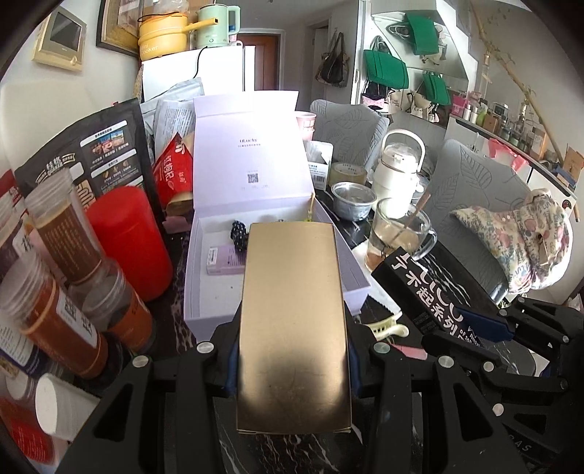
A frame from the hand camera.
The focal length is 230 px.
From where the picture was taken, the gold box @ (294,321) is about 88 mm away.
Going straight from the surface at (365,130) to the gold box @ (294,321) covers 747 mm.
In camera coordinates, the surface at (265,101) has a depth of 411 mm.
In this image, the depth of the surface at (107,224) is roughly 192 mm.
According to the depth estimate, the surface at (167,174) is 371 mm from the camera.
